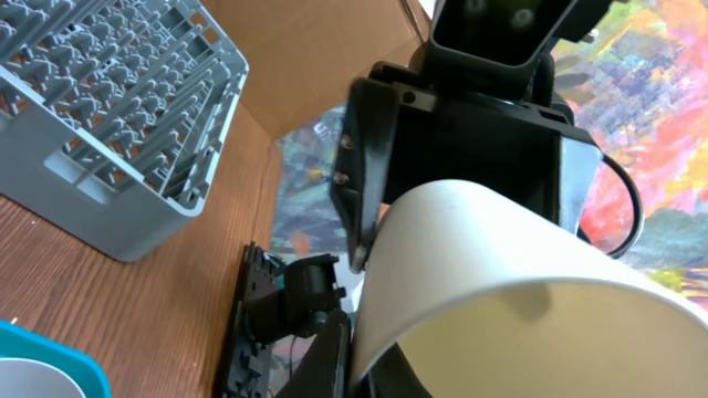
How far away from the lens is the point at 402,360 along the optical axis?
0.218 ft

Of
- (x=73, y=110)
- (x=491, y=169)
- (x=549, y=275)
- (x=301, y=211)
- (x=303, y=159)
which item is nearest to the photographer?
(x=549, y=275)

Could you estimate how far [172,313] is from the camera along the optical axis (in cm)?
42.4

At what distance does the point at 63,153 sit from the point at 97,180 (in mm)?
35

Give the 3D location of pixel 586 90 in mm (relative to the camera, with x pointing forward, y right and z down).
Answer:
(937, 610, -290)

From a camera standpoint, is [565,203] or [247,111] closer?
[565,203]

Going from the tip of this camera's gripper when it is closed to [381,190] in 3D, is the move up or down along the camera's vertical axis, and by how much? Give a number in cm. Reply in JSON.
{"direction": "up", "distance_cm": 3.7}

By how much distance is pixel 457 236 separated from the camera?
0.282ft

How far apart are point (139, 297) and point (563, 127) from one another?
0.432 m

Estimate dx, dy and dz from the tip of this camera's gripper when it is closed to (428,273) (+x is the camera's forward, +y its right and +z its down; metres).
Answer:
(-0.018, 0.017, -0.018)

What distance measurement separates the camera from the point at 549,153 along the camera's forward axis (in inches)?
6.41

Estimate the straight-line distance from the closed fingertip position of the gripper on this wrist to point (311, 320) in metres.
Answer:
0.345

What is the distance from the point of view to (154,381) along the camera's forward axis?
1.202 ft

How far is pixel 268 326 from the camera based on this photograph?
45.6cm

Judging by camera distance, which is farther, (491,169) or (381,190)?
(491,169)

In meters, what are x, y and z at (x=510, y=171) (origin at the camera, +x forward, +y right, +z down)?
(0.178, 0.077, -0.014)

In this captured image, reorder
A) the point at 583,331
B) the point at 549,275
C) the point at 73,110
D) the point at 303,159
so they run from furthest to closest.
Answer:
1. the point at 303,159
2. the point at 73,110
3. the point at 583,331
4. the point at 549,275

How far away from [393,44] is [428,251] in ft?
2.653

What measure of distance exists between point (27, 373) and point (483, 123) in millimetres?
336

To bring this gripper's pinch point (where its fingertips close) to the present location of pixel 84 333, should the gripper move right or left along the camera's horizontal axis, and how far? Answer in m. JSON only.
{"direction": "left", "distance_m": 0.250}

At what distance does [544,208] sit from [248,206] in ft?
1.972

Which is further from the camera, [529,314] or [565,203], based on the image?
[565,203]

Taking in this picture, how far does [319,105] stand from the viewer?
0.881 meters

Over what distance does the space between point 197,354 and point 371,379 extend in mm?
443

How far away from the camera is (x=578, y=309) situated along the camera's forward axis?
0.348 feet

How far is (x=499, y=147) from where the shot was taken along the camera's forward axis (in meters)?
0.172

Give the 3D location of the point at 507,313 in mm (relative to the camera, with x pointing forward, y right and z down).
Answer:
(123, 52, 39)
